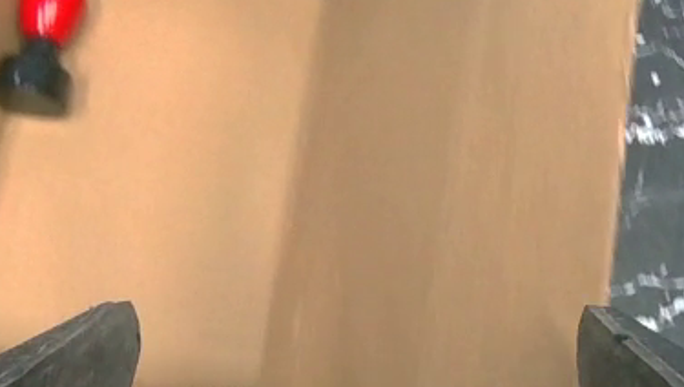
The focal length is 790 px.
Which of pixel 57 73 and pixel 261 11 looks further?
pixel 261 11

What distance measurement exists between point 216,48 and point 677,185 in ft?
0.939

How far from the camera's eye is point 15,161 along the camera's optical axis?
468 millimetres

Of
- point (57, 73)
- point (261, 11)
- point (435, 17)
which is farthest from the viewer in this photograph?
point (261, 11)

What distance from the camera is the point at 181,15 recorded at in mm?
488

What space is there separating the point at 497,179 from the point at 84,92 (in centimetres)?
34.5

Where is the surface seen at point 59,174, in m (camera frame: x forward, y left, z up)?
(0.465, 0.161, 0.010)

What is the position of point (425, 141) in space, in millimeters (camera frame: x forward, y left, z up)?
(241, -26, 16)

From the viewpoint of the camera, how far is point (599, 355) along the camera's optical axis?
131 millimetres

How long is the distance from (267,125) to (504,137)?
0.288 metres

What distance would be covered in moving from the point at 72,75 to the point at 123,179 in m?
0.072

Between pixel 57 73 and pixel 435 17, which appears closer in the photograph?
pixel 435 17

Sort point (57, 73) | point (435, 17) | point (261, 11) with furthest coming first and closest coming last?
point (261, 11) > point (57, 73) > point (435, 17)

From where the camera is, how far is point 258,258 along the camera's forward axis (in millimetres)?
449

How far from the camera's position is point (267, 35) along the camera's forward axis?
1.590ft

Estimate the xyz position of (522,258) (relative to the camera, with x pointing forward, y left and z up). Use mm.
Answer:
(175, -41, -15)

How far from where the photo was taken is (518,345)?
170 millimetres

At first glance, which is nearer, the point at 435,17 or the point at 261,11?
the point at 435,17

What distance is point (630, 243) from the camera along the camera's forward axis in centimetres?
44.7

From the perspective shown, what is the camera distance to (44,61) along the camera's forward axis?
0.448 metres

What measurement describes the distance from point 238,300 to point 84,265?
0.088 metres

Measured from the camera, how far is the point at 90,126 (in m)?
0.472

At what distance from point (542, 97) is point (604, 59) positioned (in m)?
0.019
